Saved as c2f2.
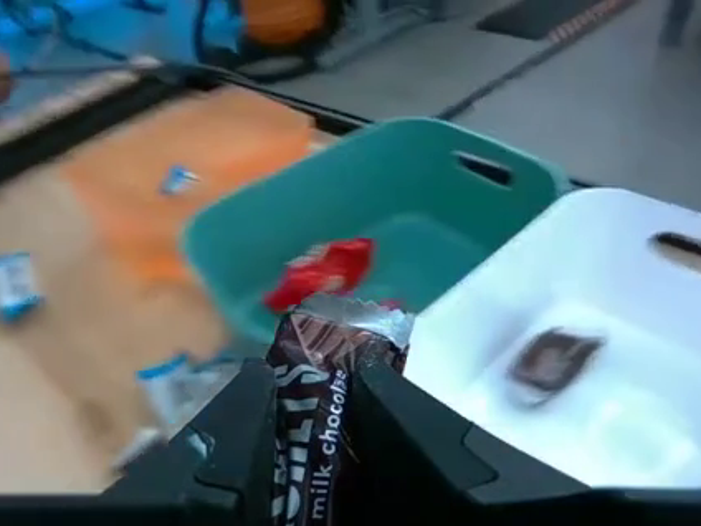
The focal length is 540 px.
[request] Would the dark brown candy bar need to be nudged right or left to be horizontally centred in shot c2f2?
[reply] Left.
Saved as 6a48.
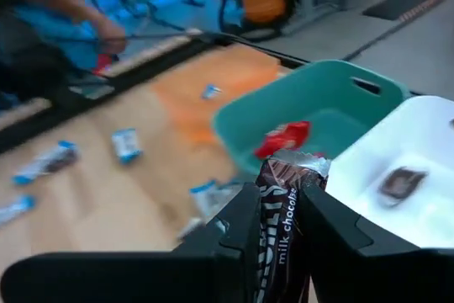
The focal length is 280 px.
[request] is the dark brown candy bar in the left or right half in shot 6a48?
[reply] Right.
